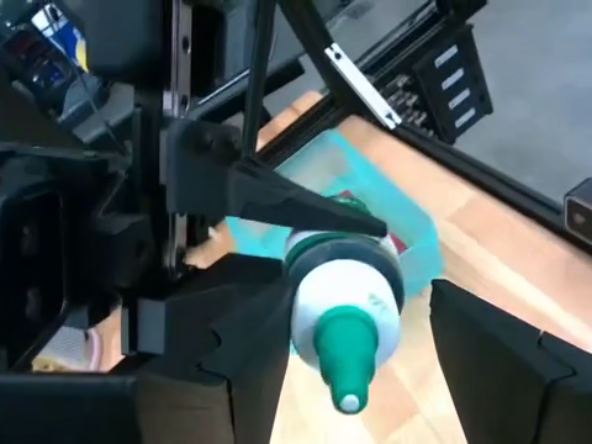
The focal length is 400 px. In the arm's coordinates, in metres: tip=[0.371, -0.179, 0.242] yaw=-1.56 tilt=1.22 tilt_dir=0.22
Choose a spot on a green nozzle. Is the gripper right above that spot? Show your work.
Green nozzle: pixel (345, 352)
Where the gripper would land: (360, 295)
Offset right in the picture ≈ 0.002 m
Offset up in the picture ≈ -0.024 m
Picture right, in the arm's axes = (cos(yaw), sin(yaw)) = (cos(-1.56), sin(-1.56)) = (0.011, -1.000)
Picture up, in the arm's axes = (-sin(yaw), cos(yaw)) = (1.000, 0.011)
Move = offset right × picture right + offset up × picture up = 0.002 × (0.011, -1.000) + (-0.024) × (1.000, 0.011) = (-0.024, -0.002) m
Target = tip + move = (0.371, -0.179) + (-0.024, -0.002) = (0.347, -0.181) m
Length of the move = √((-0.024)² + (-0.002)²) = 0.024 m
Lined up (within 0.02 m)? 0.024 ≥ 0.02, so no
